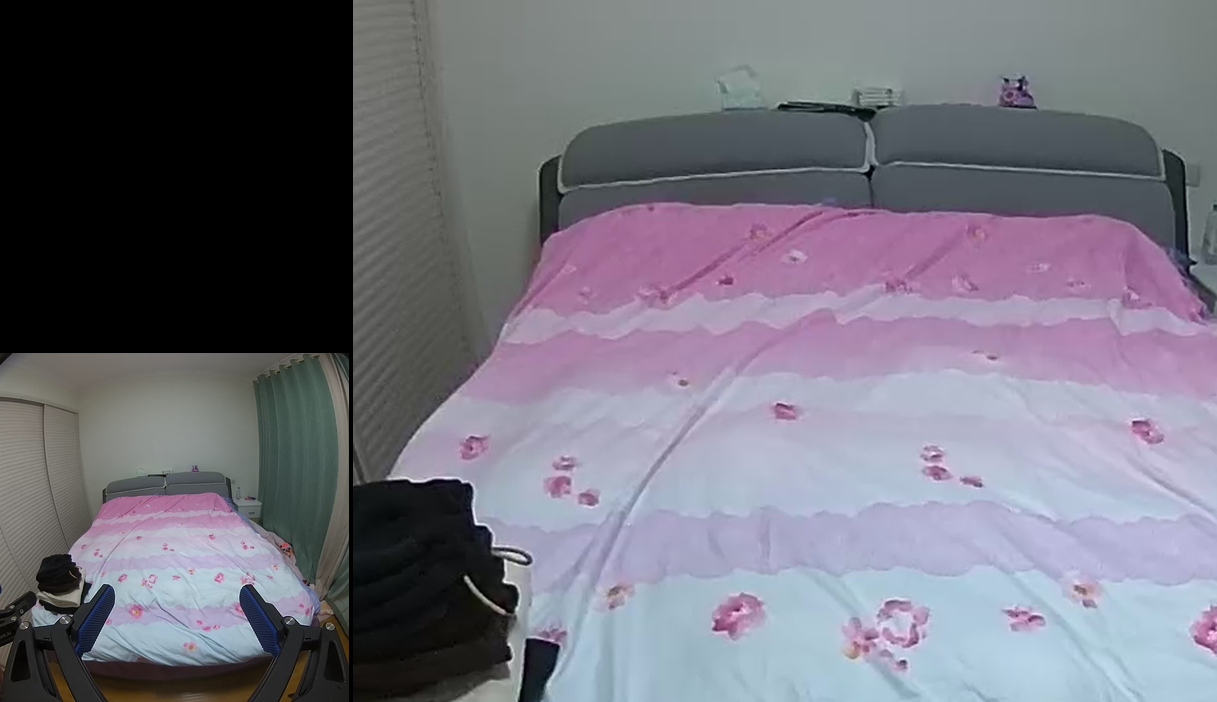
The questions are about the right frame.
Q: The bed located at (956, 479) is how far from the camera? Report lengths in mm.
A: 1123 mm.
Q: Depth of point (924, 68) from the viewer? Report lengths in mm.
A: 2452 mm.
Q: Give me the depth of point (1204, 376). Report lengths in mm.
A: 1392 mm.
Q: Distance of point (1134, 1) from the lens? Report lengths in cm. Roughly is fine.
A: 229 cm.
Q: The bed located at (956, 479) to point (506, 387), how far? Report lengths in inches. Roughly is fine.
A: 34 in.
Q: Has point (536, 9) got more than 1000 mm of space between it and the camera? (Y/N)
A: Y.
